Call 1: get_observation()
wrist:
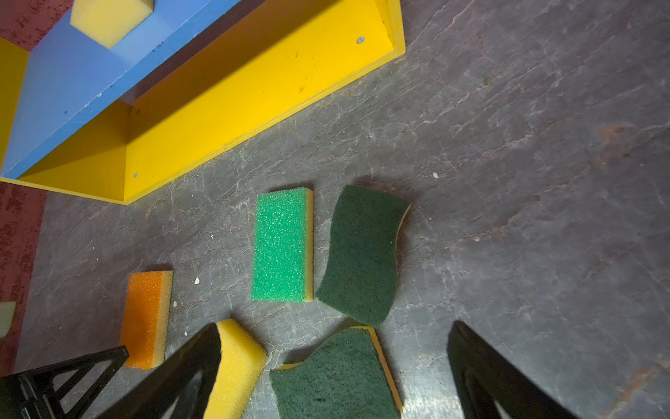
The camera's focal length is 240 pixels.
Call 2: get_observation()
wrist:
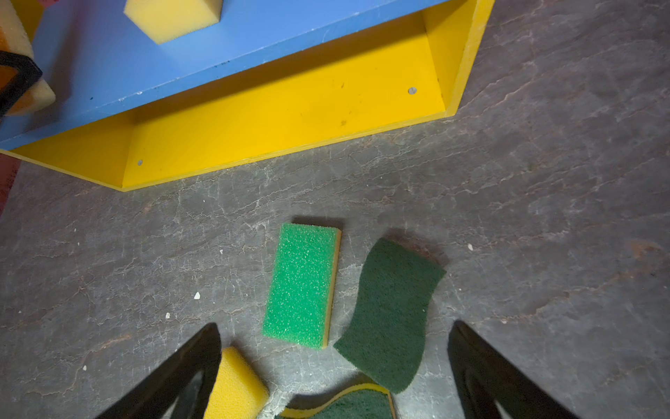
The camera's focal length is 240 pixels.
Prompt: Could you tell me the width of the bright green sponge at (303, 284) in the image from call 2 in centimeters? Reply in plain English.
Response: Around 6.9 centimetres across.

